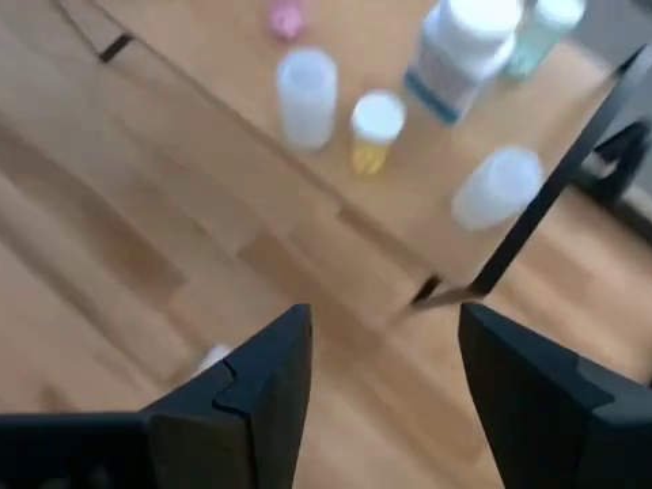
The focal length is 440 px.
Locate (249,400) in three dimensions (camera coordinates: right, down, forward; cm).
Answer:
(-1.1, 2.2, 6.2)

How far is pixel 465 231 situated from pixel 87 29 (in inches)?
17.33

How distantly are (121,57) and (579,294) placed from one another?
52.2 centimetres

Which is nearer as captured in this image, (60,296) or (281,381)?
(281,381)

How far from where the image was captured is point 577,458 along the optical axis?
59 millimetres

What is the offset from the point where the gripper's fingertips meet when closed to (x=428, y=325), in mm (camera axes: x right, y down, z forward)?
(81, 58, 305)

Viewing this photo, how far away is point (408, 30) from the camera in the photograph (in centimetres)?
30.6

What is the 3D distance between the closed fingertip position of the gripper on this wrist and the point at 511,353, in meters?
0.035

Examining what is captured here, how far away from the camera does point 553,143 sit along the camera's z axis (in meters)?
0.289

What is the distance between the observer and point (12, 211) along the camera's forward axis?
0.425 meters

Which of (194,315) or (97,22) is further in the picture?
(97,22)

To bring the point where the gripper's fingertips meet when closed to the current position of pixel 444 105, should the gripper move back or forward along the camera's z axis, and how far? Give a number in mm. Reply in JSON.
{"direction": "forward", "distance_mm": 160}

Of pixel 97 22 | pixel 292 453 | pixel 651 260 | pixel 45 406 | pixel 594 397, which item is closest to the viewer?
pixel 594 397

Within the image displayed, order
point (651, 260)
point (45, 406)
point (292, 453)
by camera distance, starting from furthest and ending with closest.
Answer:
point (651, 260) > point (45, 406) > point (292, 453)

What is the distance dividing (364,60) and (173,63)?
0.128 m

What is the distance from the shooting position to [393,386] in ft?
1.317

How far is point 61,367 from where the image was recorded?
1.302ft

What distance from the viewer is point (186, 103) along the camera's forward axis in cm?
45.1

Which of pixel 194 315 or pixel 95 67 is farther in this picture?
pixel 95 67

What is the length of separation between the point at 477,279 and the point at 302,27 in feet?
0.678

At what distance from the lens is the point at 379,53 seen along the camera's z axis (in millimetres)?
302

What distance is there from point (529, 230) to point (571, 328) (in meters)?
0.232

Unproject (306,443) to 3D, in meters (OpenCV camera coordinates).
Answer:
(-0.017, 0.176, 0.390)

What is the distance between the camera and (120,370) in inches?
15.66

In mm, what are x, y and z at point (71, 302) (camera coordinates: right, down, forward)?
(-230, 52, 408)

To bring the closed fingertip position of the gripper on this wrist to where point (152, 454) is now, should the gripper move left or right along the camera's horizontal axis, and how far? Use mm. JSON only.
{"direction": "left", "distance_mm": 31}
